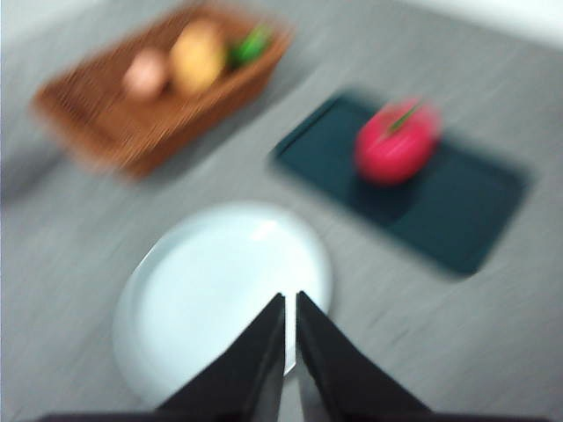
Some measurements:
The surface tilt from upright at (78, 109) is 11 deg.
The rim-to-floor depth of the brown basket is 6.3cm.
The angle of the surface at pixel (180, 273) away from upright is 87 deg.
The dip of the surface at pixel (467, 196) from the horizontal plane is 1 deg.
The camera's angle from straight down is 37 deg.
